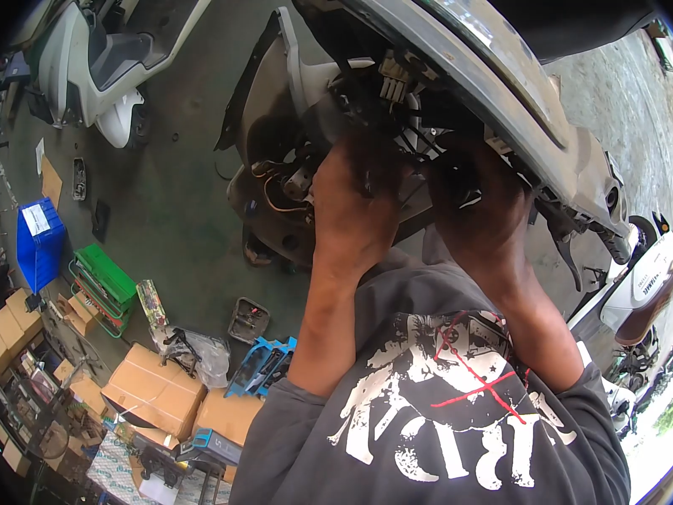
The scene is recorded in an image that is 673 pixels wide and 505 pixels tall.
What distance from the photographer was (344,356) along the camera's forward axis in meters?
0.289

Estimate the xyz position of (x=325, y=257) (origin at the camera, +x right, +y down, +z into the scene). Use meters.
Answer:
(-0.009, 0.004, 0.221)

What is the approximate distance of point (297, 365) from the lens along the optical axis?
0.299 m

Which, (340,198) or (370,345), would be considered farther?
(370,345)

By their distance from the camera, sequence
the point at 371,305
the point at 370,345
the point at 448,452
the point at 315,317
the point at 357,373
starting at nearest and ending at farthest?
the point at 448,452 → the point at 315,317 → the point at 357,373 → the point at 370,345 → the point at 371,305

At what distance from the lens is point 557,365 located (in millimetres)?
197

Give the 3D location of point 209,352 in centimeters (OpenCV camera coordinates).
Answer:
(-71.5, 55.3, 125.2)

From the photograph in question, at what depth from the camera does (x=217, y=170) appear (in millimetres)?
1117

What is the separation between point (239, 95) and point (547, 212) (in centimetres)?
46.7

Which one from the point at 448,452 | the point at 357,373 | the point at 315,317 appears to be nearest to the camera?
the point at 448,452

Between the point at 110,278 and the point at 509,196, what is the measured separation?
6.156ft

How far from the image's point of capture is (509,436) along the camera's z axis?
0.145 m

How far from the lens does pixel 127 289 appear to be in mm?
1199

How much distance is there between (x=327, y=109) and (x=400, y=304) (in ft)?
0.969

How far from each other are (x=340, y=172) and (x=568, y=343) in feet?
1.001

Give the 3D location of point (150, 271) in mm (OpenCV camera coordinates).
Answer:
(-1135, 106, 1292)

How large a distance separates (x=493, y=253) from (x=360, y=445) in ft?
0.647

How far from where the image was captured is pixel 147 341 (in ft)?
4.442

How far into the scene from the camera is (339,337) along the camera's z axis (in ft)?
0.880

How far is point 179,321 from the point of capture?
1363 millimetres

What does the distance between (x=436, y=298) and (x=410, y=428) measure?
22.6 centimetres

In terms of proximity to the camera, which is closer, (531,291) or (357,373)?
(531,291)

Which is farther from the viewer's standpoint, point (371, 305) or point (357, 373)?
point (371, 305)
